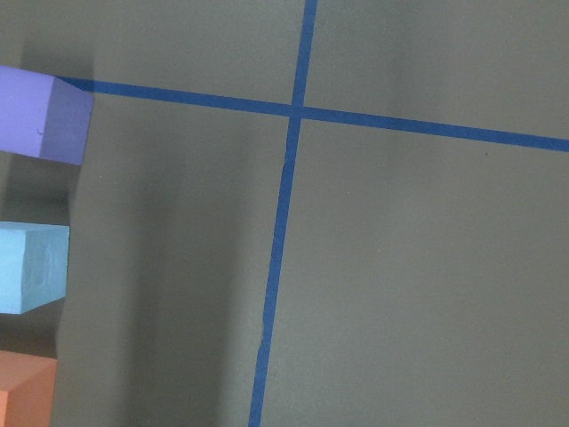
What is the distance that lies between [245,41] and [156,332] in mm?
262

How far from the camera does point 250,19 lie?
1.152ft

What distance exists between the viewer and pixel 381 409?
355mm

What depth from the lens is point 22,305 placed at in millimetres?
299

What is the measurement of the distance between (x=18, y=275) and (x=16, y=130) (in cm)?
10.4

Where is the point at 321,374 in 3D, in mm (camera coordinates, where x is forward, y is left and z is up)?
(355, -33, -139)

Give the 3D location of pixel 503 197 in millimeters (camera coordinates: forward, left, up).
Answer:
(351, -188, 13)

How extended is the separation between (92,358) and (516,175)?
398mm

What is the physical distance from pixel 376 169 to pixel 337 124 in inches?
1.99

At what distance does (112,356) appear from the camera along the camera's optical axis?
1.173 ft

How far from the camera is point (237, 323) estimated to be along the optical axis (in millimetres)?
355

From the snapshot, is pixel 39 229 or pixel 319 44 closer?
pixel 39 229

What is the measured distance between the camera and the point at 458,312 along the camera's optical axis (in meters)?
0.35

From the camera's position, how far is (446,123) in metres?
0.35

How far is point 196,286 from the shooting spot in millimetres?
355

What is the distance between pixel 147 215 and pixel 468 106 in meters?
0.29

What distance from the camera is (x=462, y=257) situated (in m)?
0.35

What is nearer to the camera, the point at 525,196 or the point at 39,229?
the point at 39,229

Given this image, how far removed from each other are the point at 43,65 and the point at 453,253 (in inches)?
15.30

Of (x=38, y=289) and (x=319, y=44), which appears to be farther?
(x=319, y=44)

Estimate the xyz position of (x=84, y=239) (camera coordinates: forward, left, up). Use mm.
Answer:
(357, 172, -23)
